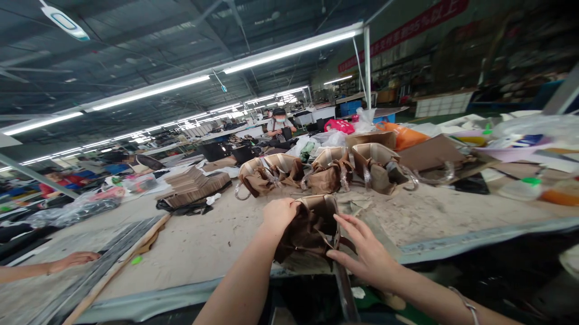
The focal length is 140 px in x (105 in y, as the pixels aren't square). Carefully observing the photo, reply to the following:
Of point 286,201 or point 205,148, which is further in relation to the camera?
point 205,148

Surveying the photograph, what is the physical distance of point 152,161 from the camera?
2.144 meters

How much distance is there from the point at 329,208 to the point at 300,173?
386mm

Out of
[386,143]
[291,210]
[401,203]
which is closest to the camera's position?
[291,210]

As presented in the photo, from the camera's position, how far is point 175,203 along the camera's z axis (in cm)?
87.2

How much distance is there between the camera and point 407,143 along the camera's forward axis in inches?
30.46

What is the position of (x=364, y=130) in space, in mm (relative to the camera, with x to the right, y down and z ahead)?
(761, -465, 1340)

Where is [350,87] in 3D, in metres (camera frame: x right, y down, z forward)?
(3.564, -5.779, 7.633)

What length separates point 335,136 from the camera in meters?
0.932

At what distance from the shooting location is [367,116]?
58.44 inches

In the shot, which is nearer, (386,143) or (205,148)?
(386,143)

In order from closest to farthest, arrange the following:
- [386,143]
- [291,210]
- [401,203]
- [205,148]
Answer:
[291,210] → [401,203] → [386,143] → [205,148]

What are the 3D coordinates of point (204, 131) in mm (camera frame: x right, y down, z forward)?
(-3705, -2156, 6397)

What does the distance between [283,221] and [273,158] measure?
60.8 cm

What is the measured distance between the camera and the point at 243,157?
133.2cm

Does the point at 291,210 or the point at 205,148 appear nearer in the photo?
the point at 291,210

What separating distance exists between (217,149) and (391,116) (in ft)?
8.141

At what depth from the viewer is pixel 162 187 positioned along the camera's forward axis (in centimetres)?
143.4

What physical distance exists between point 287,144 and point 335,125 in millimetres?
518

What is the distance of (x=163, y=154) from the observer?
639.8 cm

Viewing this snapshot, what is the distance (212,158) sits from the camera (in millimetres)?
1387

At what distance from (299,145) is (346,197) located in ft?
1.651

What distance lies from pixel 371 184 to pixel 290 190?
40.9 centimetres
